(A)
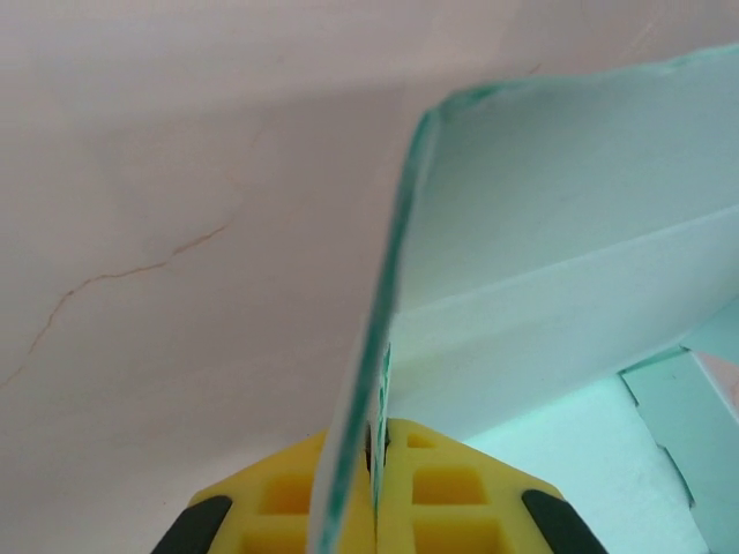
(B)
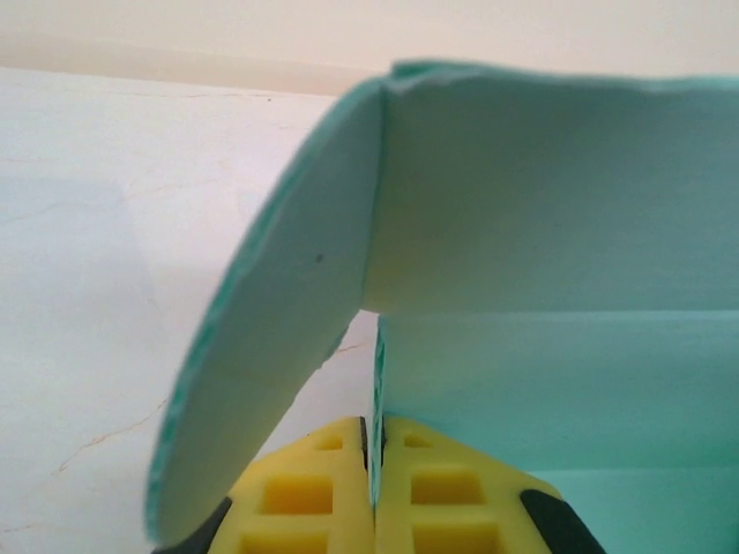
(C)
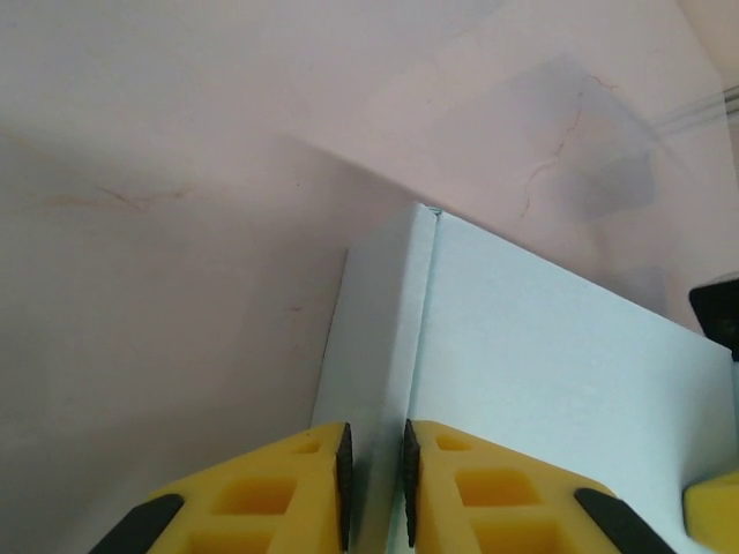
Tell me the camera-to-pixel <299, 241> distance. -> 0.130 m
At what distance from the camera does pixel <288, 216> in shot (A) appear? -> 0.219 m
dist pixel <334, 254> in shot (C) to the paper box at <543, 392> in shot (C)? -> 0.069 m
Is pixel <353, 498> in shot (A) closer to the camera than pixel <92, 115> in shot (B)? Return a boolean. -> true
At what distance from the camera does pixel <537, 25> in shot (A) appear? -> 0.315 m
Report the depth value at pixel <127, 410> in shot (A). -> 0.173 m
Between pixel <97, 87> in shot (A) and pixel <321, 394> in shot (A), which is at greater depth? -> pixel <97, 87> in shot (A)
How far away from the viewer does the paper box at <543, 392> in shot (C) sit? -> 0.115 m
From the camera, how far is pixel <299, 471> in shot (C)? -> 0.071 m
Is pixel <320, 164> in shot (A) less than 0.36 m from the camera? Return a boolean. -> true
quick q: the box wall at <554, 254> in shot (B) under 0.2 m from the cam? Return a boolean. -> true
